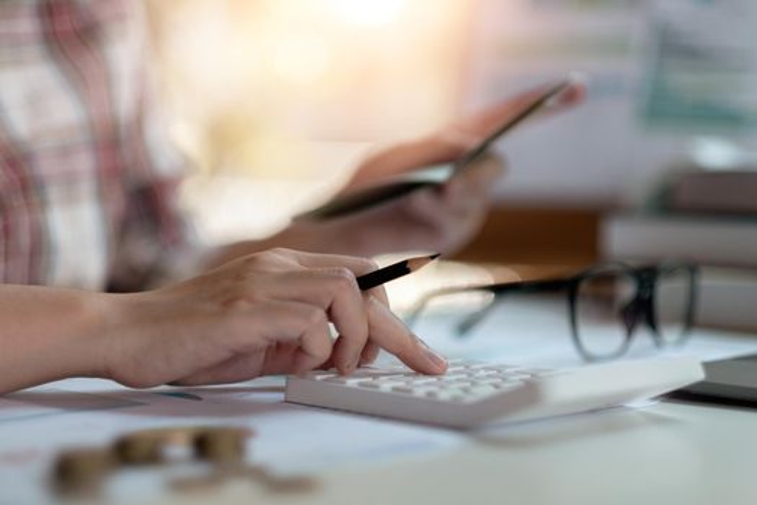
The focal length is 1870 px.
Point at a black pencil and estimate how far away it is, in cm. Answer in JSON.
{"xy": [394, 271], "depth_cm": 79.1}
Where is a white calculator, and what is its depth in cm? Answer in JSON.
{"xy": [490, 391], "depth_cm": 75.1}
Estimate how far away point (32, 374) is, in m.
0.782
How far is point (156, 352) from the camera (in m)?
0.780
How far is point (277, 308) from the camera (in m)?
0.778
